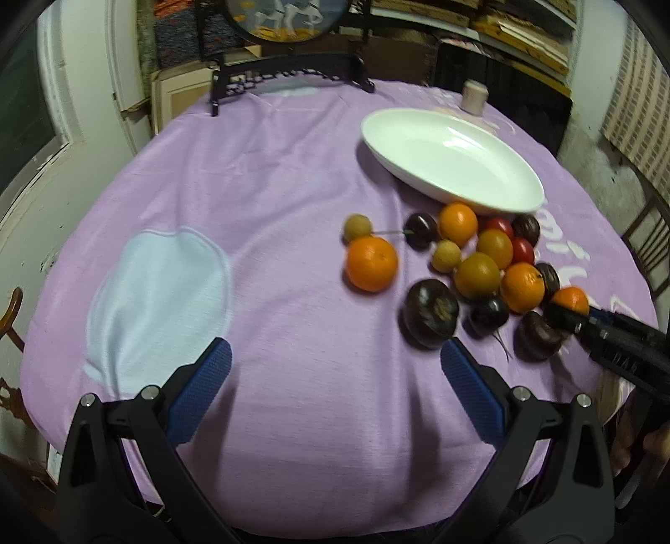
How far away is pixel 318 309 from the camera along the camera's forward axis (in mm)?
169

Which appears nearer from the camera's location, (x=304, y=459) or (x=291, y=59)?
(x=304, y=459)

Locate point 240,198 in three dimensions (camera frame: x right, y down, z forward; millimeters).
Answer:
(-93, -66, 236)

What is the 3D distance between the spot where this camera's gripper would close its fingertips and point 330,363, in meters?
0.028

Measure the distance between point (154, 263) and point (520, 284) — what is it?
0.963ft

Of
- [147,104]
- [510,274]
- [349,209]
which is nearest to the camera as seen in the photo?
[510,274]

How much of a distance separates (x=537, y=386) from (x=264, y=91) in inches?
27.57

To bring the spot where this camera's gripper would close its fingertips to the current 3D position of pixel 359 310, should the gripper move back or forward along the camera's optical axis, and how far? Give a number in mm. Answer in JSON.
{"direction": "forward", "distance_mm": 39}

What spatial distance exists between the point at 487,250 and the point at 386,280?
9.4cm

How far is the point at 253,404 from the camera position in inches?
4.92

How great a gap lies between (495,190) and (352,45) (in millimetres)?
518

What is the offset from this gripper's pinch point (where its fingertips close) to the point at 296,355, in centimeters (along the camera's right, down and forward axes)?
(-2.3, 1.9, 1.7)

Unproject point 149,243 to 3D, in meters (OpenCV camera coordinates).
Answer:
(-0.170, -0.021, 0.191)

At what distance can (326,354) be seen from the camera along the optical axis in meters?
0.149

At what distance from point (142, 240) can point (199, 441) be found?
181 mm

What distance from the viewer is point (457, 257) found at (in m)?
0.183

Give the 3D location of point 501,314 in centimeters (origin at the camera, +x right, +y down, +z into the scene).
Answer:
(11.4, 3.3, 14.7)

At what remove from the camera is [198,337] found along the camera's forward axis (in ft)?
0.478

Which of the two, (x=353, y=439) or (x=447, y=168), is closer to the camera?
(x=353, y=439)

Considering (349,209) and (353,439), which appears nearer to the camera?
(353,439)

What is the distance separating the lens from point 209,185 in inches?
9.83

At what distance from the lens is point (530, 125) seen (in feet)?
3.763

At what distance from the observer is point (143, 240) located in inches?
7.51

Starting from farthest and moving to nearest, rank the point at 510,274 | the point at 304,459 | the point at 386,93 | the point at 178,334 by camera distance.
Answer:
the point at 386,93 → the point at 510,274 → the point at 178,334 → the point at 304,459

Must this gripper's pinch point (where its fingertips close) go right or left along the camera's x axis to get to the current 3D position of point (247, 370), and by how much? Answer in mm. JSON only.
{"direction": "left", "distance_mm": 52}

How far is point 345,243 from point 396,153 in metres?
0.172

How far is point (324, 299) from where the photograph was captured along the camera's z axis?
0.174 meters
